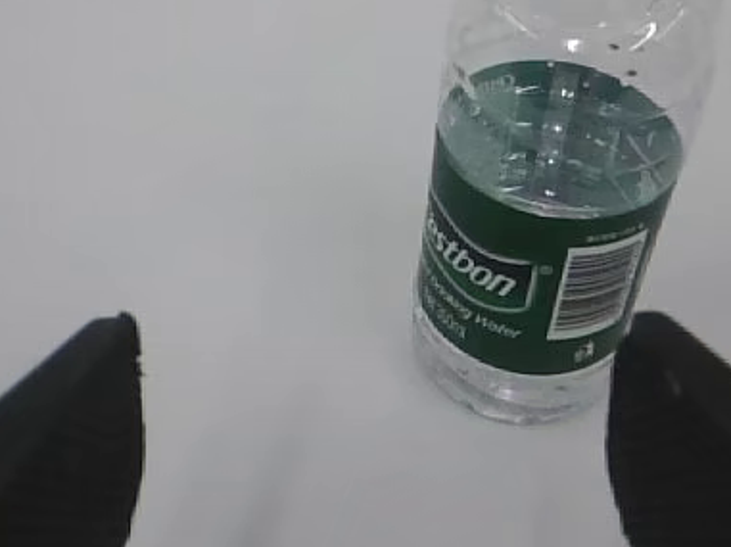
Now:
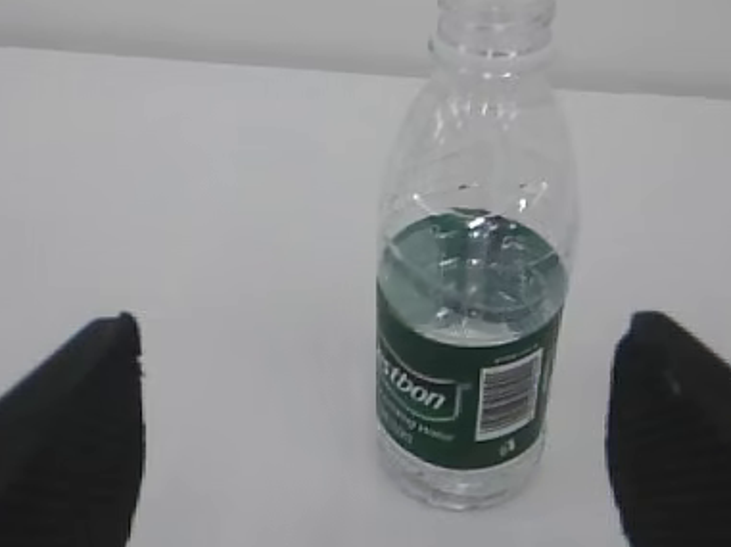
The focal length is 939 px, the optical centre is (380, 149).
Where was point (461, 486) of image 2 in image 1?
[512, 392]
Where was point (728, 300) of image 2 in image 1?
out of view
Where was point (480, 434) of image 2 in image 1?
[554, 332]
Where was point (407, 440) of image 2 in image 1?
[458, 333]
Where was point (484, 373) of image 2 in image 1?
[571, 254]
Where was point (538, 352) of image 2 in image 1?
[641, 234]
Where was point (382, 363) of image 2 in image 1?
[434, 236]
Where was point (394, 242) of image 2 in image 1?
[467, 78]
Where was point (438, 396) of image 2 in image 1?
[506, 279]
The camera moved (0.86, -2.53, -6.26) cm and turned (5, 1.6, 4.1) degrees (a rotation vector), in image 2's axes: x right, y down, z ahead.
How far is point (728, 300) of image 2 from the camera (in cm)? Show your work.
In image 1: out of view, so can't triangulate
Estimated depth ≈ 39.8 cm
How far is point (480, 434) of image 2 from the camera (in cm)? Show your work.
In image 1: (554, 332)
Lens distortion: small
Without the rotation = (554, 332) rotated by (-5, -1.6, -4.1) degrees = (546, 405)
Disparity in x = 546 - 480 = 66 px
Pixels from centre = 546 - 380 = 166 px
Depth = (focal length · move right - pixels from centre · move ahead) / disparity = (939 · 0.86 - 166 · (-6.26)) / 66 = (807.54 - (-1039.16)) / 66 = 1846.7 / 66 = 28.0 cm
